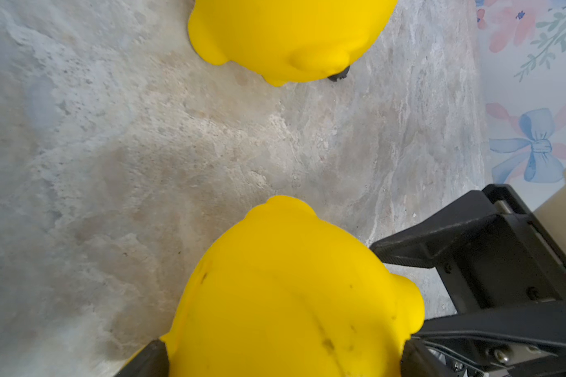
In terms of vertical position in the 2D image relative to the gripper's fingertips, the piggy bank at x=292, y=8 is further up.
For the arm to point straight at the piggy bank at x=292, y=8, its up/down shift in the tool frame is 0.101 m up.
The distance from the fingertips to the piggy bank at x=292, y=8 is 0.118 m.
